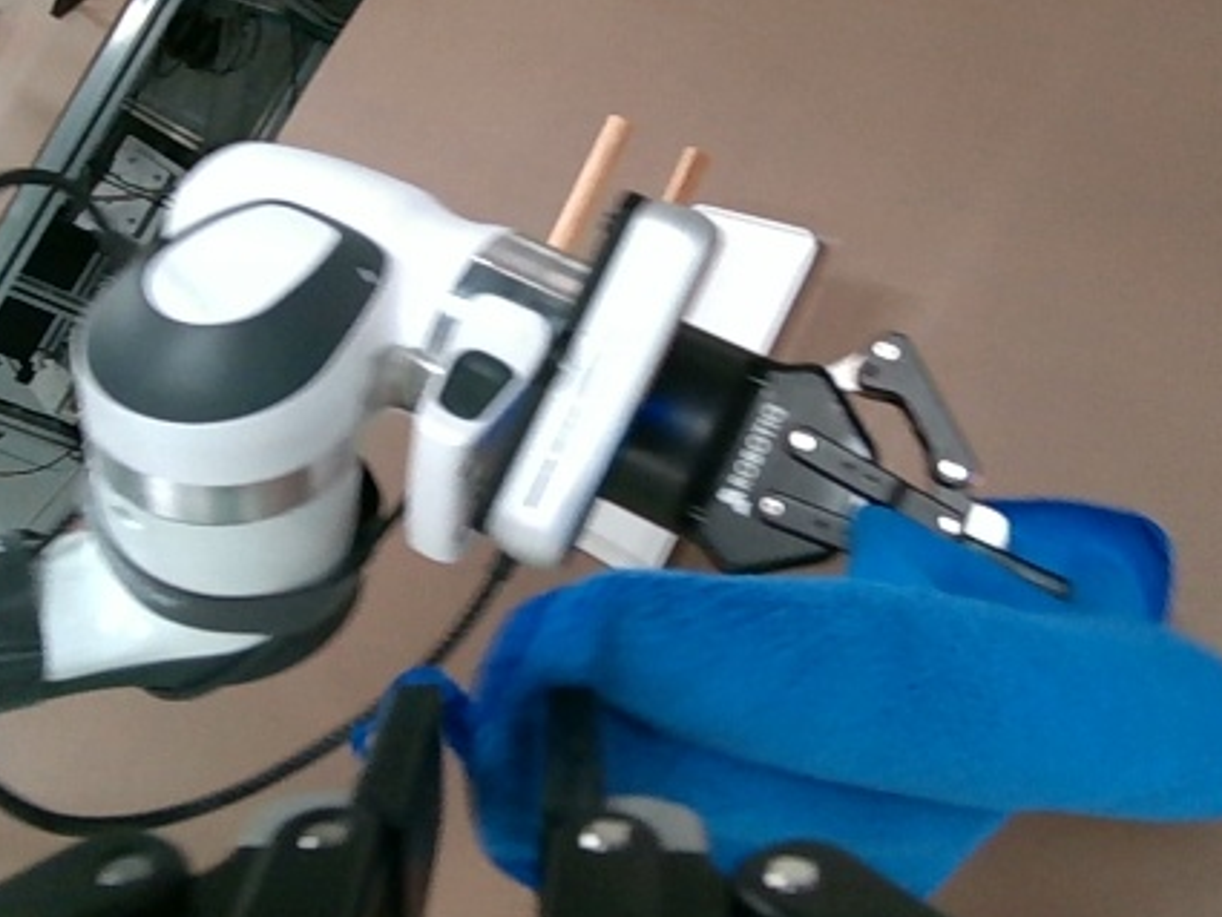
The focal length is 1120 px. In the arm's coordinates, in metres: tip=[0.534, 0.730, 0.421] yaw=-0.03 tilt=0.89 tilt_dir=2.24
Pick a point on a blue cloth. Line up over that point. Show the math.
Blue cloth: at (910, 702)
Where the gripper would land: (494, 754)
Error right in the image ≈ 0.047 m
Error up in the image ≈ 0.007 m
Image right, in the arm's axes = (cos(yaw), sin(yaw)) = (cos(-0.03), sin(-0.03)) = (1.000, -0.030)
Image up, in the arm's axes = (-sin(yaw), cos(yaw)) = (0.030, 1.000)
Move = error right · image right + error up · image up = 0.047 · (1.000, -0.030) + 0.007 · (0.030, 1.000) = (0.047, 0.006) m
New position = tip + move = (0.534, 0.730) + (0.047, 0.006) = (0.581, 0.736) m
Length of the move = √(0.047² + 0.006²) = 0.047 m
Lined up to begin with (within 0.02 m)? 0.047 ≥ 0.02, so no
